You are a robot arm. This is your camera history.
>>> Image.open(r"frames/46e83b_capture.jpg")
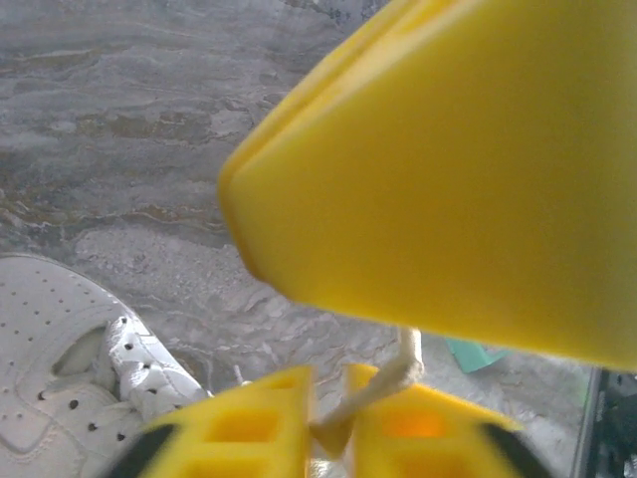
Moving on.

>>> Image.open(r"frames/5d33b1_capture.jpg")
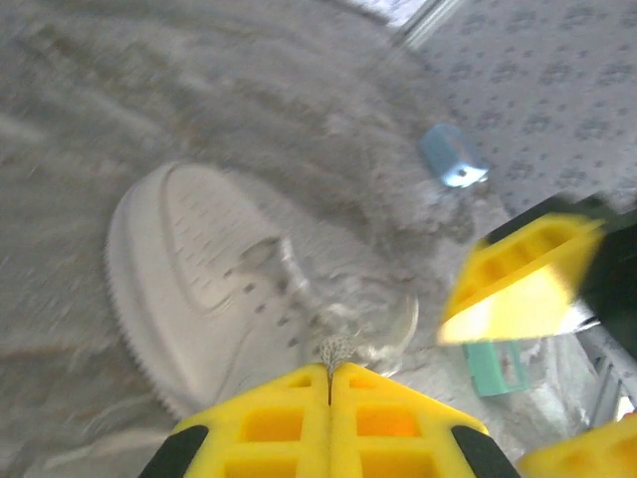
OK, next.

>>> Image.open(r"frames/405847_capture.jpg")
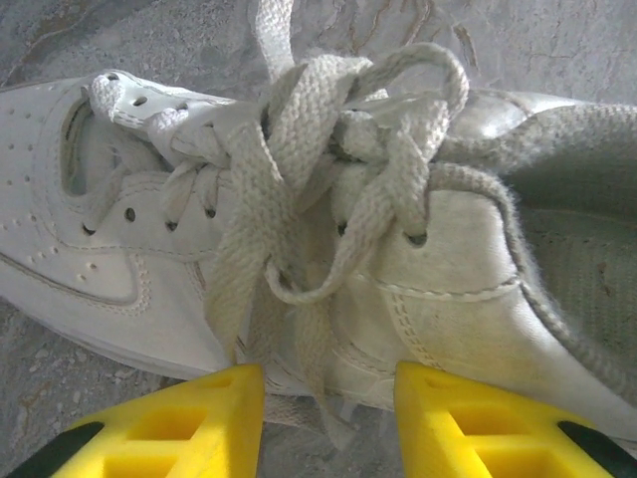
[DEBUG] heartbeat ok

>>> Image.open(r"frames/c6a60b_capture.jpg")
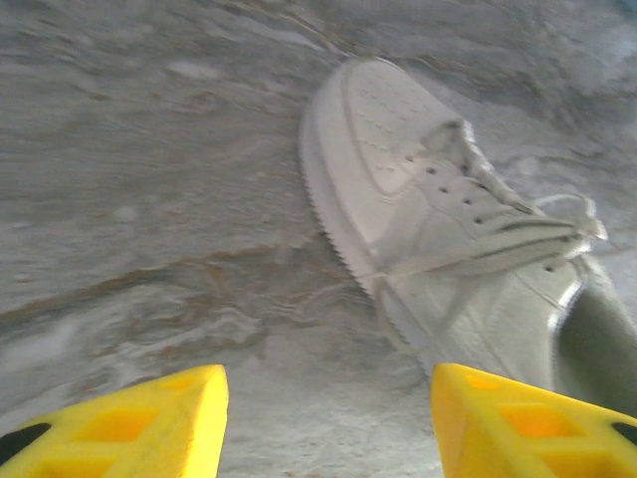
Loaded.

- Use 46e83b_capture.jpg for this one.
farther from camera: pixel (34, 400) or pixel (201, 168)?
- The farther one is pixel (201, 168).
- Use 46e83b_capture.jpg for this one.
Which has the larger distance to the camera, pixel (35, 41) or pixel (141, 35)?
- Pixel (141, 35) is the more distant one.
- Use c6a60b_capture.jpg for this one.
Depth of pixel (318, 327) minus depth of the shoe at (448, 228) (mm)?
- Approximately 34 millimetres.
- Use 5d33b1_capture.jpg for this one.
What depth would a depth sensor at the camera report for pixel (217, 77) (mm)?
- Approximately 368 millimetres.
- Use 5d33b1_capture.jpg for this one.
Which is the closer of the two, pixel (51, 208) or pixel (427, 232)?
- That's pixel (51, 208).
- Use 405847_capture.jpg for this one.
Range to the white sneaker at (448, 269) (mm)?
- 62 millimetres.
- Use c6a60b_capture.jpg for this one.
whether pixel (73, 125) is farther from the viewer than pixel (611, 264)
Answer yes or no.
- no
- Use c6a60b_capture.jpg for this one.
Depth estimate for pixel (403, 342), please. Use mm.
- It's about 250 millimetres away.
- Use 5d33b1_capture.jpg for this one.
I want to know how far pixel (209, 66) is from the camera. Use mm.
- 368 millimetres, roughly.
